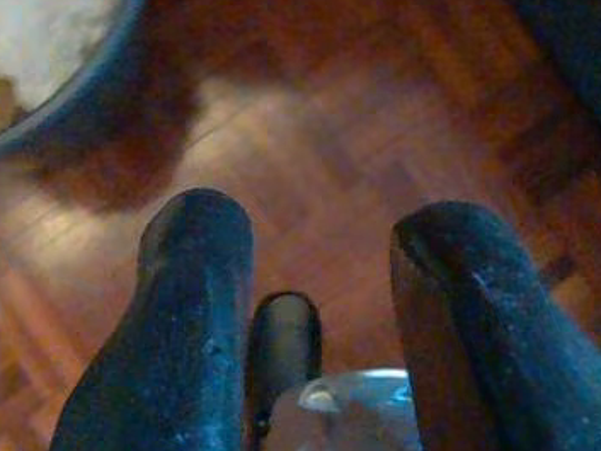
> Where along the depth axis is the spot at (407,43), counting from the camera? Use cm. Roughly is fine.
70 cm
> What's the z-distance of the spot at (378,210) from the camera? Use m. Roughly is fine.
0.69 m
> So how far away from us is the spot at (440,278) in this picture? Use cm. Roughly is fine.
8 cm
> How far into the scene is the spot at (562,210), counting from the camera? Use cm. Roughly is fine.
71 cm
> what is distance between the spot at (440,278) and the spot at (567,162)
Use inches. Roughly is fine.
27 in
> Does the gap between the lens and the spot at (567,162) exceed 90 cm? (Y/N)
N
